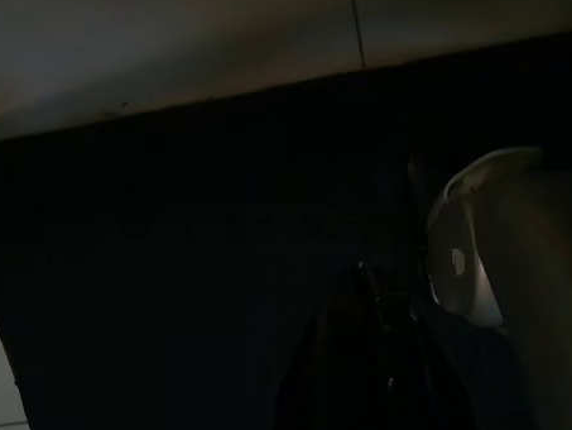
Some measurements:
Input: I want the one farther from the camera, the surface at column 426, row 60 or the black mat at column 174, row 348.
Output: The black mat at column 174, row 348 is further away.
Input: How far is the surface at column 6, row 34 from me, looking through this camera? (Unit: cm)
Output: Depth: 64.1 cm.
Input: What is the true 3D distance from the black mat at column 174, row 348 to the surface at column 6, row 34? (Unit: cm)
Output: They're about 42.3 cm apart.
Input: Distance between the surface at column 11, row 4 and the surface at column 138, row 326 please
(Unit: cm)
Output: Roughly 40.4 cm.
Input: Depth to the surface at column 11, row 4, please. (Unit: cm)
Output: 62.7 cm.
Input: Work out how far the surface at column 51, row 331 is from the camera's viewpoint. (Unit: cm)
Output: About 69.1 cm.
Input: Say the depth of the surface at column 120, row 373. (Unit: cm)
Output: Maybe 68.7 cm.
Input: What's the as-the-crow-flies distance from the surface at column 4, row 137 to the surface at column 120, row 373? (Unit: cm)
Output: That's roughly 32.5 cm.
